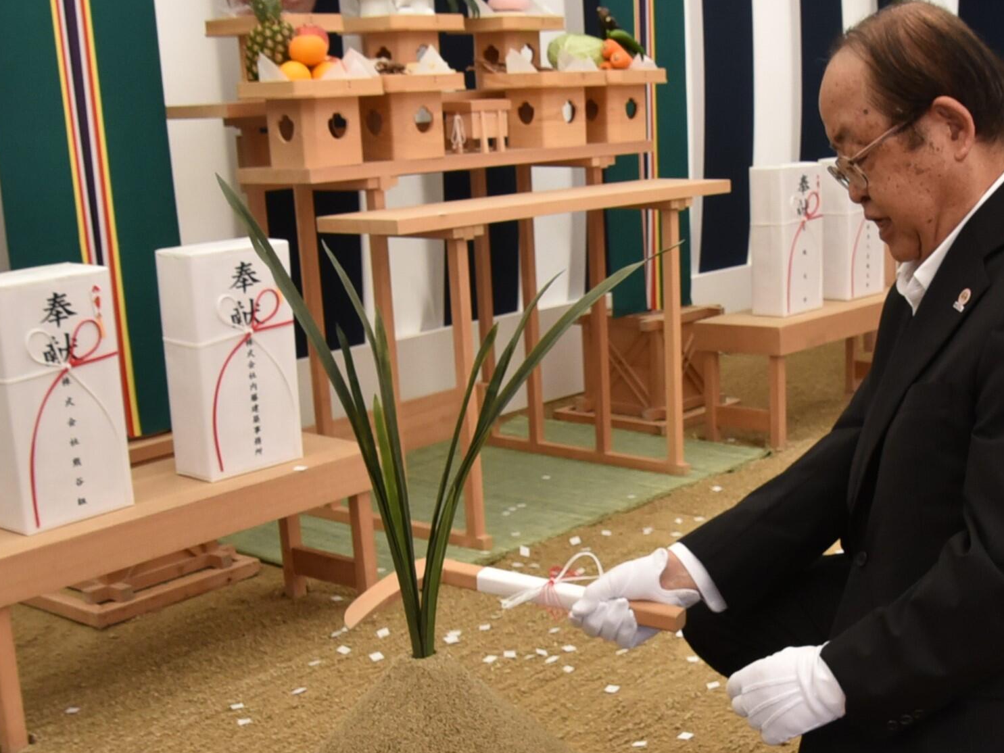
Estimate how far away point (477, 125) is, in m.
3.441
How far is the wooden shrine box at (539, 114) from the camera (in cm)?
372.1
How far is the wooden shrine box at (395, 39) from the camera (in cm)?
336.9
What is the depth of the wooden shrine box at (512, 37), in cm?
370.1
